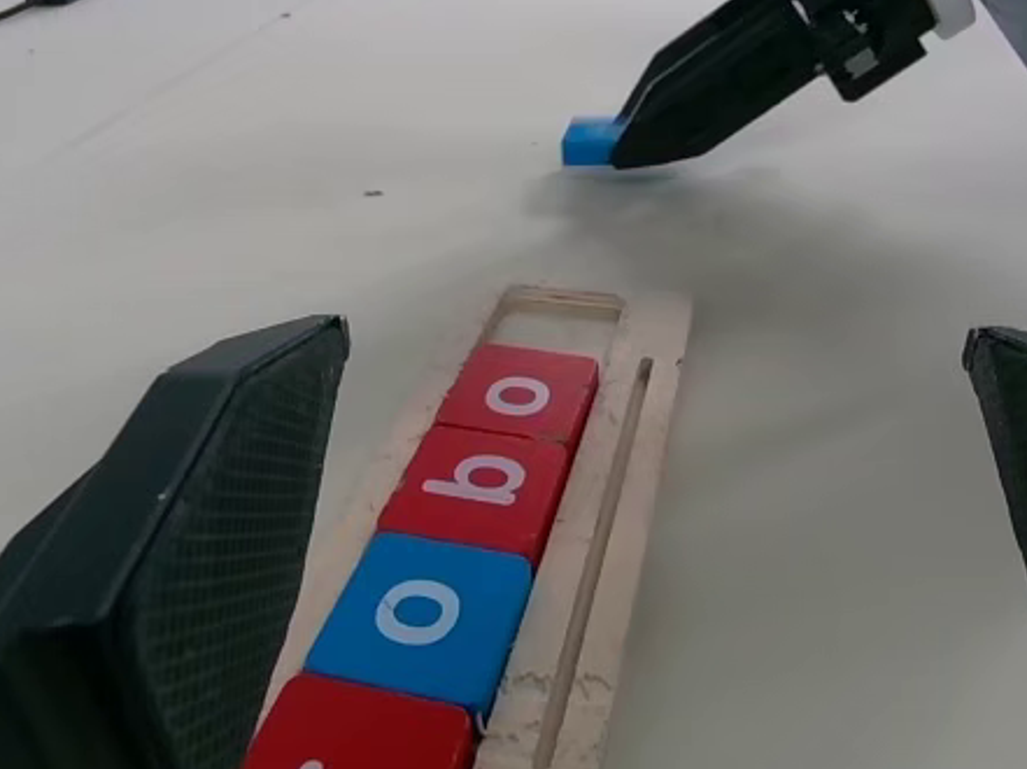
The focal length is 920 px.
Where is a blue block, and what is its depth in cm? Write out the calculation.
Position in the image: (425, 618)
Edges: (342, 594), (510, 641)
Apparent size = sqrt((510 - 342)**2 + (641 - 594)**2) = 174 px
Real size ~ 3.2 cm
Distance = focal length * real size / apparent size = 920 * 3.2 / 174 = 16.9 cm
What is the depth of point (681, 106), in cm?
30.0
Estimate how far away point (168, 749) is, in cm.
6.2
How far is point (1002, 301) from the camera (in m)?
0.28
